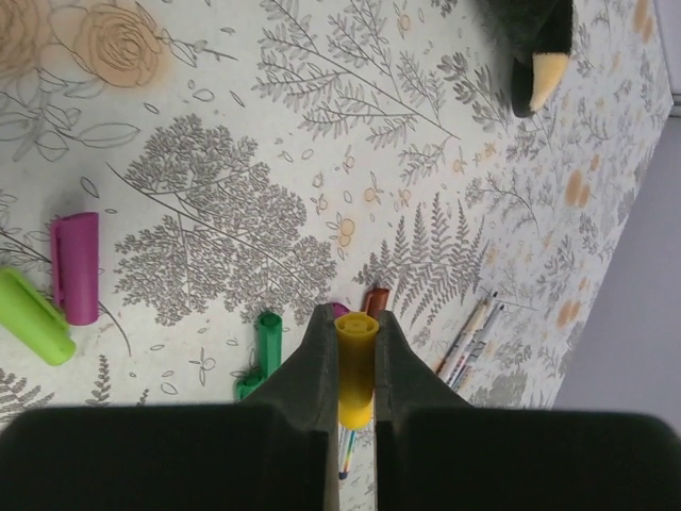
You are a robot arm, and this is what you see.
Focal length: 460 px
[request] Can you tell how far point x=487, y=251 is from the camera? [millimeters] Just the number.
[reply] 387
[request] How much distance separates the camera from point x=7, y=193? [millimeters] Just the number.
[reply] 156
[request] How far into the scene is point x=286, y=307, counting from the camera? [millimeters] Just the number.
[reply] 252
[request] For this image, determine the depth of point x=59, y=75. [millimeters] Just the number.
[reply] 156
[request] Along the viewing direction, how far away is point x=98, y=165? [millimeters] Just the number.
[reply] 171
[request] How far does the camera sit from point x=560, y=154? [millimeters] Just the number.
[reply] 433
[request] Let me know the depth of point x=645, y=91. [millimeters] Just the number.
[reply] 556
